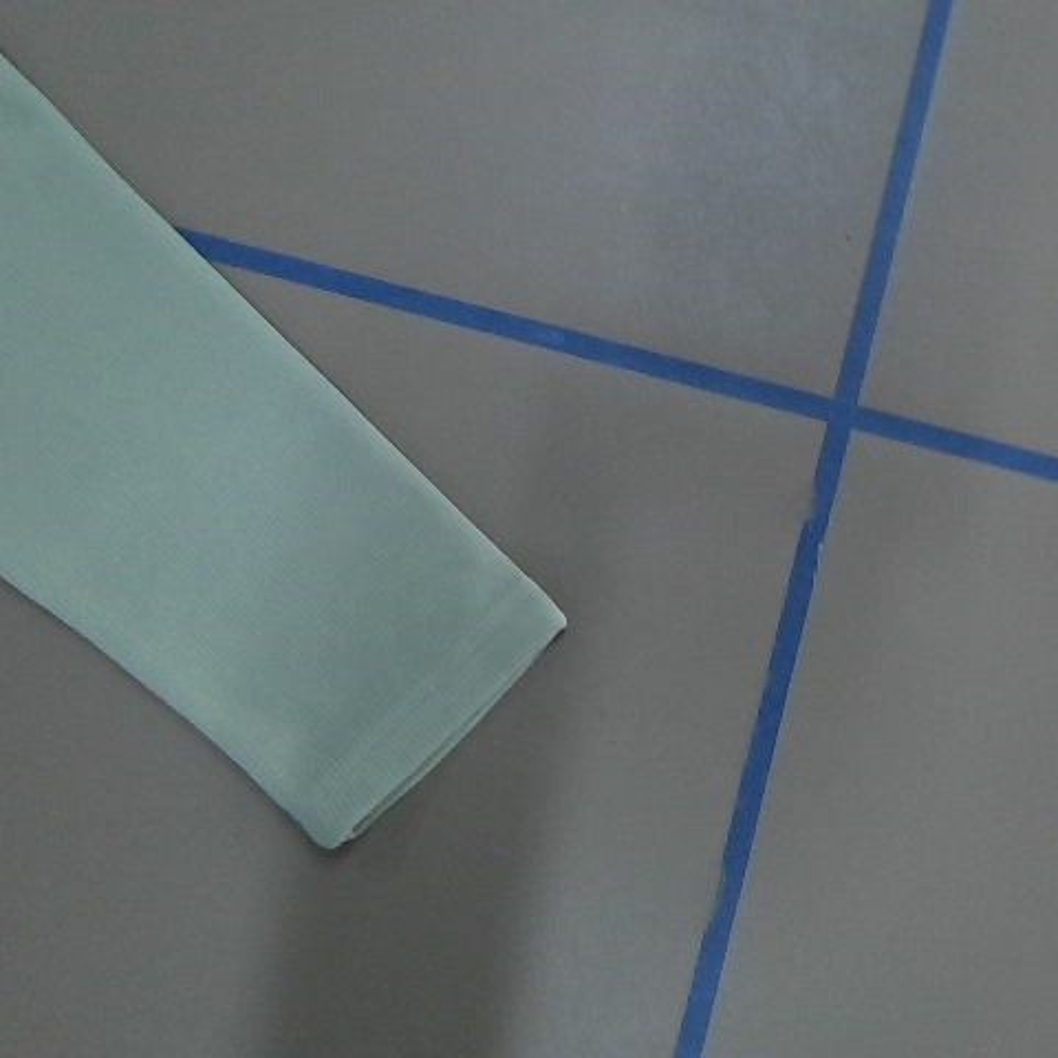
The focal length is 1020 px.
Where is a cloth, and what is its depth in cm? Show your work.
Pixel: (177, 486)
Edges: (11, 581), (266, 325)
Span in the image = sqrt((266 - 11)**2 + (581 - 325)**2) = 361 px
Physical span ~ 13.6 cm
Depth = focal length * physical span / span in the image = 1020 * 13.6 / 361 = 38.4 cm
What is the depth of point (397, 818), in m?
0.384
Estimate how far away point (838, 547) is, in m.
0.404
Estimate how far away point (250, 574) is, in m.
0.390
